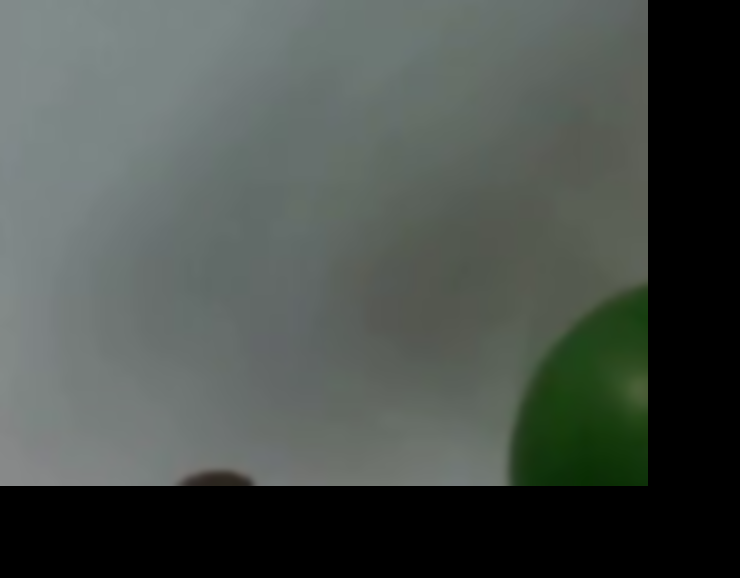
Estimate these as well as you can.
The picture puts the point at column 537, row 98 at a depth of 18 cm.
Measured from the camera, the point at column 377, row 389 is 18 cm away.
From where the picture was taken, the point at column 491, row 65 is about 19 cm away.
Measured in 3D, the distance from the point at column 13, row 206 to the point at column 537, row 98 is 7 cm.
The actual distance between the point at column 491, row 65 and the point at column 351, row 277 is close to 3 cm.
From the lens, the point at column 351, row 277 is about 18 cm away.
